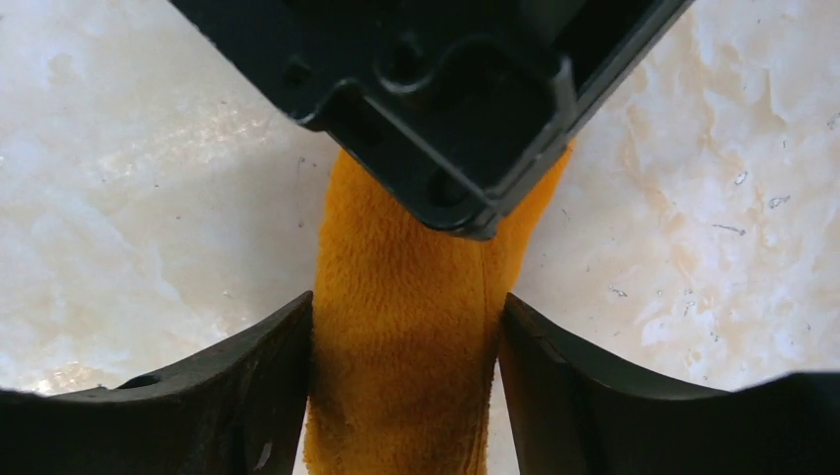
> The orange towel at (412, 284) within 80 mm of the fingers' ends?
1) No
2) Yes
2) Yes
